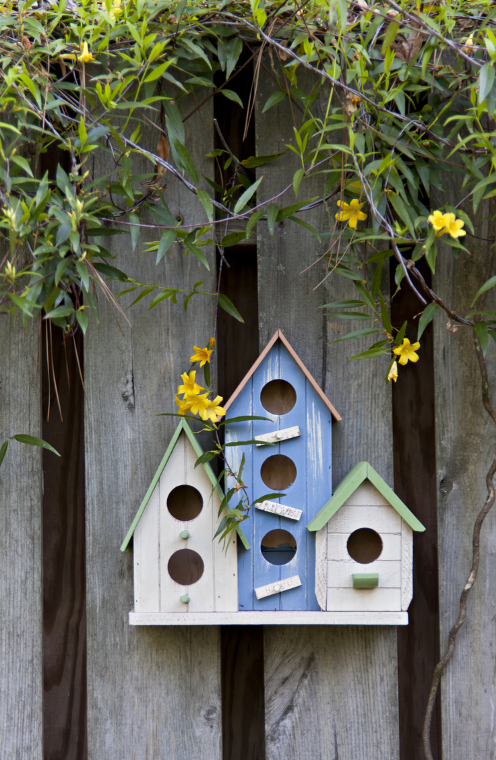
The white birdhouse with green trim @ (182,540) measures 11.4 centimetres across.
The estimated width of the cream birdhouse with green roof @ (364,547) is 9.7 centimetres.
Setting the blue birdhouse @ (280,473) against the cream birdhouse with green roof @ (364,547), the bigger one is the blue birdhouse.
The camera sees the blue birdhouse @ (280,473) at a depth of 87.3 centimetres.
